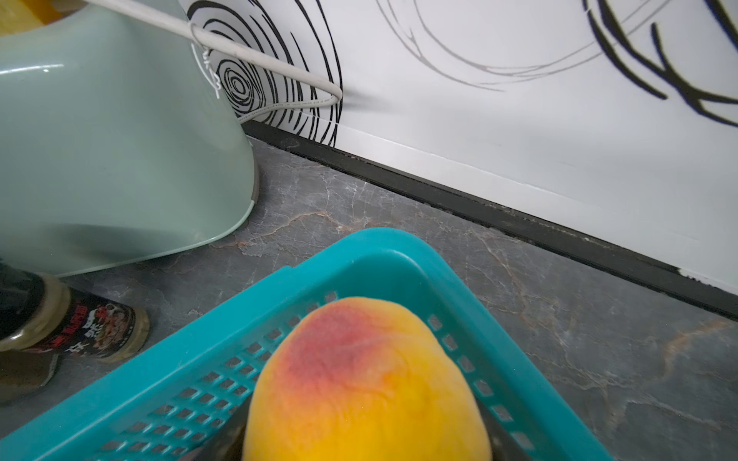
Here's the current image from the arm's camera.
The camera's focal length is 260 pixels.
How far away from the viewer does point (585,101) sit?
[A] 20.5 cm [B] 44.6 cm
[A]
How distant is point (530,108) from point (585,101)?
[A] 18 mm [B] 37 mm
[B]
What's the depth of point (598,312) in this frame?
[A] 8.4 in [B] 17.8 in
[A]
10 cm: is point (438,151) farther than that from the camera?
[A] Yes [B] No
[A]
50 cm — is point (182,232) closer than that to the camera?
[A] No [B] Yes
[B]
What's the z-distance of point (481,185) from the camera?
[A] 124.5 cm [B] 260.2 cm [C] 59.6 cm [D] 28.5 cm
[D]
